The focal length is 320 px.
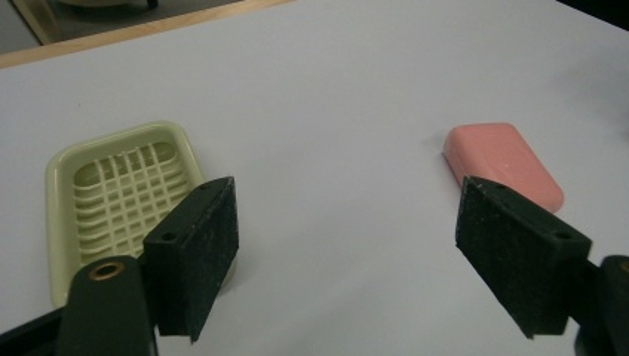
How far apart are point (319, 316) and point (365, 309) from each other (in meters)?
0.027

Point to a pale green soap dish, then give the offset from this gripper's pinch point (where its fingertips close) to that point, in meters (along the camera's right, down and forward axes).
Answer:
(122, 196), offset (-0.132, 0.004, 0.091)

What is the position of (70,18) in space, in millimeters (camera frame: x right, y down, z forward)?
(-1171, -766, 1531)

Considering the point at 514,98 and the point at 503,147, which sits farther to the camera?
the point at 514,98

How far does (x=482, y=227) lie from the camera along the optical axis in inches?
3.42

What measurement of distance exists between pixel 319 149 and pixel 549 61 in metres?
0.291

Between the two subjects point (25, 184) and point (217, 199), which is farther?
point (25, 184)

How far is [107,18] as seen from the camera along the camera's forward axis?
1545 millimetres

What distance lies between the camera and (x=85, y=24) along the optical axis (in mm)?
1506

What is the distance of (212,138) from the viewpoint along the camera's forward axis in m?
0.262

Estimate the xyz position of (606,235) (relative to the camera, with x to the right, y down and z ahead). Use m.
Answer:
(0.201, 0.039, 0.221)

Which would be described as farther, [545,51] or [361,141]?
[545,51]

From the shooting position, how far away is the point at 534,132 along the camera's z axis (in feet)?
0.922

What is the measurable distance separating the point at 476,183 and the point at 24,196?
28.0 centimetres

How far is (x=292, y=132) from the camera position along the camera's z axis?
0.884 ft

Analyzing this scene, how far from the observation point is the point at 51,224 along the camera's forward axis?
174mm

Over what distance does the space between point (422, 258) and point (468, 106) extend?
0.557 feet

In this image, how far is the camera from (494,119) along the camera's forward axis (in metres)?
0.290
